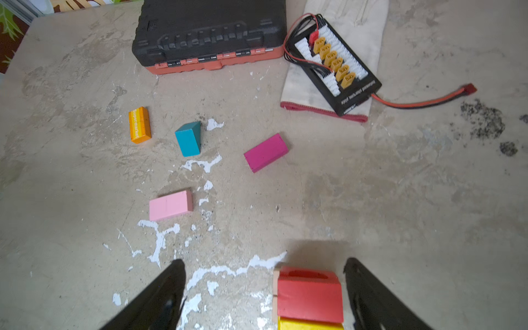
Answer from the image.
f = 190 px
**Does the TCP fall short of the red block near (310, 296) after 17 mm along its heading?**
yes

**hmm, the red block near (310, 296)... left of my hand or right?**
right

